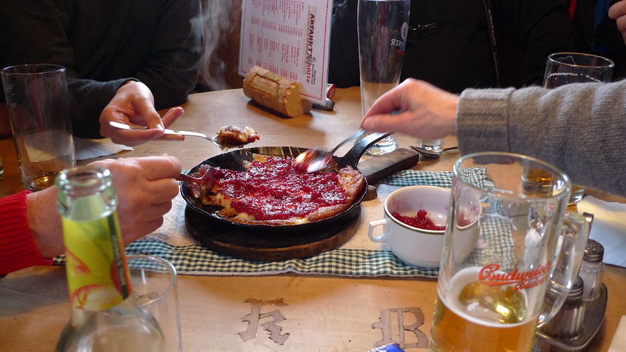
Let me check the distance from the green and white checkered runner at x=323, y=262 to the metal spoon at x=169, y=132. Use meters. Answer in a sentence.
Between the green and white checkered runner at x=323, y=262 and the metal spoon at x=169, y=132, the distance is 0.308 m.
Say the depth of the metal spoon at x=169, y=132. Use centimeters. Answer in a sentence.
The camera is separated from the metal spoon at x=169, y=132 by 87.7 cm.
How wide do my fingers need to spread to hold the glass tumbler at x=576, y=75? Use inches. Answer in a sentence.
To grasp the glass tumbler at x=576, y=75, the gripper must open about 3.3 in.
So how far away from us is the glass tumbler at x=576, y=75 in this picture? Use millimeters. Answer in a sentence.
The estimated depth of the glass tumbler at x=576, y=75 from the camera is 815 mm.
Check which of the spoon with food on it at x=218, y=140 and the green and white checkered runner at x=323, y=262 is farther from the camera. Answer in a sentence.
As for the spoon with food on it at x=218, y=140 and the green and white checkered runner at x=323, y=262, the farther away is the spoon with food on it.
